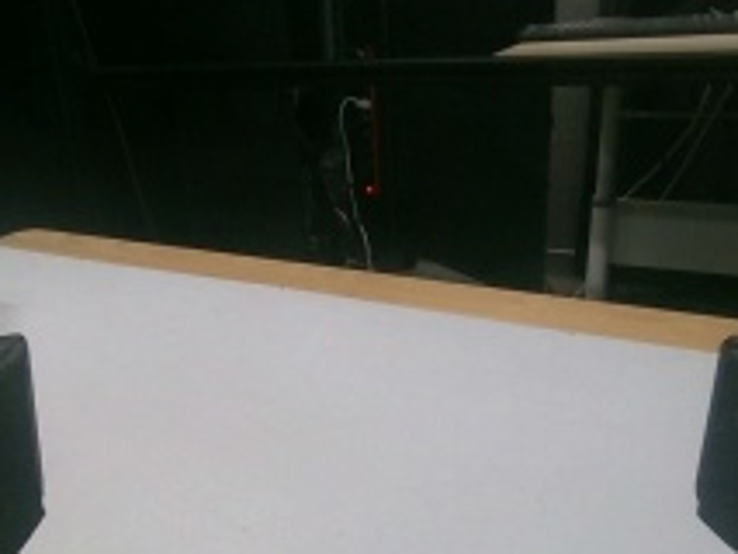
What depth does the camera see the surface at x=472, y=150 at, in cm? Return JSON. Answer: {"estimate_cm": 215.8}
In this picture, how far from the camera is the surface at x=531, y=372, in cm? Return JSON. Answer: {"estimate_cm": 41.4}
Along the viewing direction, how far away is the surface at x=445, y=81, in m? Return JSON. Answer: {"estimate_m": 1.207}
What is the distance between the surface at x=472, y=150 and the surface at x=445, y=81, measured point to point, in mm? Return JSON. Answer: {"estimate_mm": 967}
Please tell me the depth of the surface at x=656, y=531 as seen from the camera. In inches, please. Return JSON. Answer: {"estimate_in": 11.5}
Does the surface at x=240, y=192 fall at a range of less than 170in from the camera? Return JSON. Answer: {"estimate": true}
